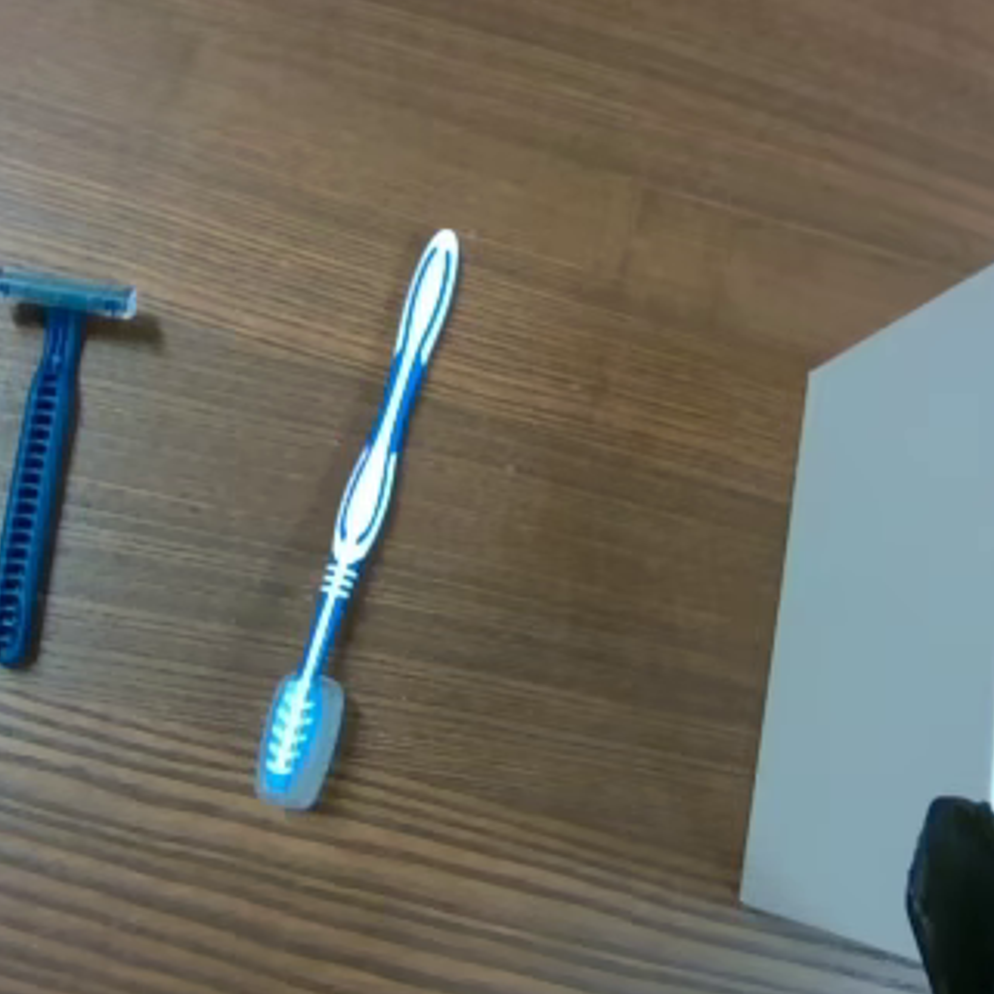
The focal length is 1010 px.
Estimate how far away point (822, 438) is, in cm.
33.8
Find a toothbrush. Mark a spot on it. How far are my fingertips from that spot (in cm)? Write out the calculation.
Where the fingertips would meet: pixel (424, 848), depth ≈ 9.5 cm
Toothbrush: pixel (305, 710), depth ≈ 27.5 cm
Ahead = object depth - fingertip depth = 27.5 - 9.5 = 18.0 cm
Right of the fingertips ≈ -3.5 cm
Down from the fingertips ≈ 2.6 cm
Straight-line distance = √(ahead² + right² + down²) = √(18.0² + (-3.5)² + 2.6²) = 18.5 cm
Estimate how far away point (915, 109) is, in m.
0.400
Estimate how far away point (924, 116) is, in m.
0.400
